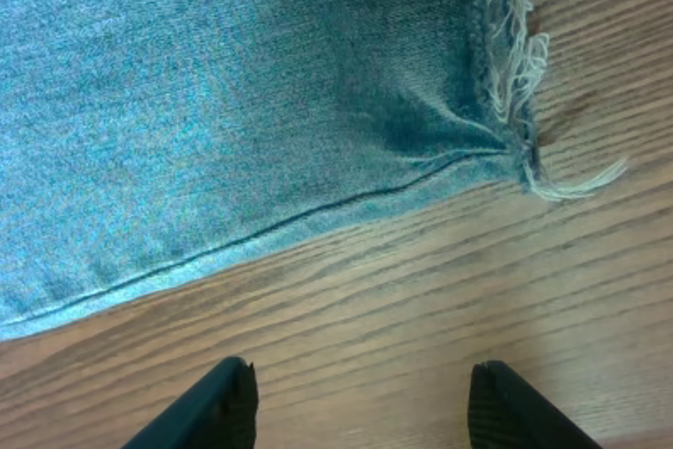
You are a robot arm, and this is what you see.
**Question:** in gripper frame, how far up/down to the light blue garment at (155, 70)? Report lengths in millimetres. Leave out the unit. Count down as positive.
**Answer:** -40

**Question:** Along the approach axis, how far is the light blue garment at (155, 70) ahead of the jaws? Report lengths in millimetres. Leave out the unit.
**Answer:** 65

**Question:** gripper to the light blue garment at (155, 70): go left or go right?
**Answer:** left

